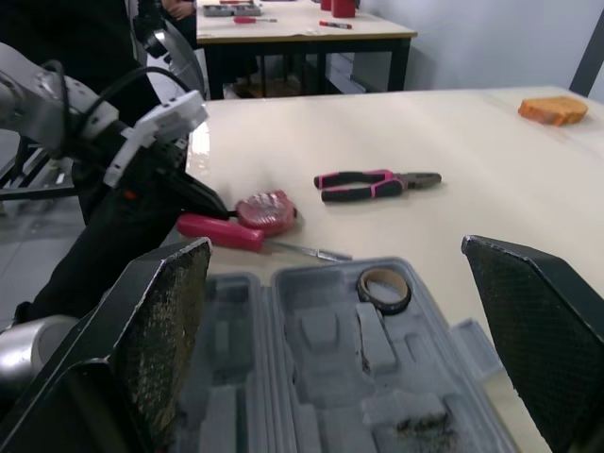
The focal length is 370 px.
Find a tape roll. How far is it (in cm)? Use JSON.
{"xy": [380, 276], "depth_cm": 30.7}
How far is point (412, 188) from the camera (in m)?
0.44
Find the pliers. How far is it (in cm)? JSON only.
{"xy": [387, 183], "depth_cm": 42.3}
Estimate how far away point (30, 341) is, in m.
0.31
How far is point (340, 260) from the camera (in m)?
0.34
